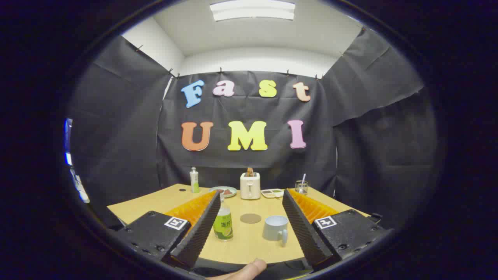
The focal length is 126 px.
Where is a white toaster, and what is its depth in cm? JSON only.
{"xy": [249, 185], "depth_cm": 69.8}
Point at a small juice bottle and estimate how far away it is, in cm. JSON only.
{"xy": [223, 222], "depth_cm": 27.0}
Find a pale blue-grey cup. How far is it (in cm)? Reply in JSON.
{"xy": [275, 228], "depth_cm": 28.0}
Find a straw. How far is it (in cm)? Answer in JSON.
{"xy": [303, 177], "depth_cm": 81.5}
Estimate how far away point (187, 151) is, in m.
1.004
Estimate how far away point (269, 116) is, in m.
1.114
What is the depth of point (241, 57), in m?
1.280
